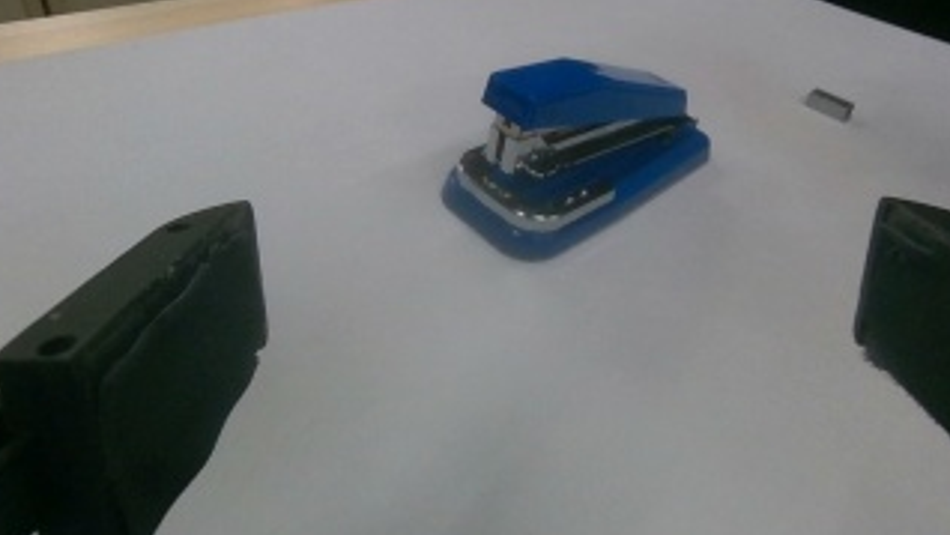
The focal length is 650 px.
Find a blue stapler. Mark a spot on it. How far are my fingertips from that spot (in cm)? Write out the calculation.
Where the fingertips would meet: pixel (548, 228), depth: about 11.4 cm
Blue stapler: pixel (595, 138), depth: about 27.0 cm
Ahead = object depth - fingertip depth = 27.0 - 11.4 = 15.6 cm
Right of the fingertips: about 3.3 cm
Down from the fingertips: about -2.7 cm
Total distance = sqrt(ahead^2 + right^2 + down^2) = sqrt(15.6^2 + 3.3^2 + (-2.7)^2) = 16.2 cm
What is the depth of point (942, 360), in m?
0.077
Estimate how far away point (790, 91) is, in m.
0.399
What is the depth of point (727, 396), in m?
0.203
